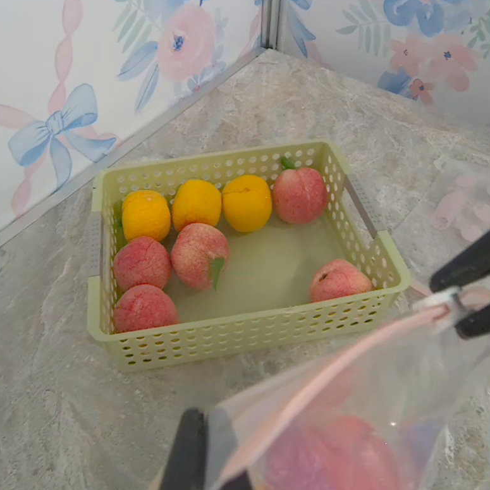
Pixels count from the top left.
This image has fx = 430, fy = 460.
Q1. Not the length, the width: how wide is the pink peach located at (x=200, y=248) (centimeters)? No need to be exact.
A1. 6 cm wide.

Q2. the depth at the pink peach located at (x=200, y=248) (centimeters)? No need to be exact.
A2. The depth is 45 cm.

